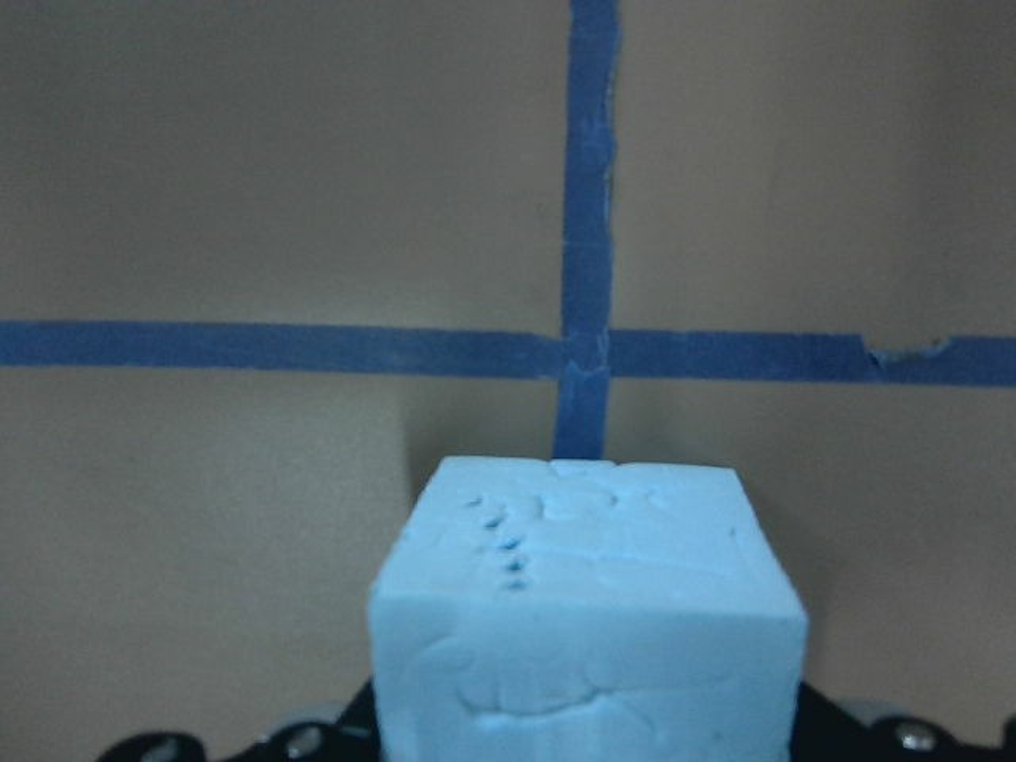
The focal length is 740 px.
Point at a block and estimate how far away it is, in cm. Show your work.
Pixel: (569, 610)
Edges: (369, 609), (802, 609)
Span in the image = 802 - 369 = 433 px
Physical span ≈ 5.9 cm
Depth = focal length × physical span / span in the image = 740 × 5.9 / 433 = 10.1 cm
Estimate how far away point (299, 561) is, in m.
0.168
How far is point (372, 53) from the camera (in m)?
0.142
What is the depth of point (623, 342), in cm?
15.0
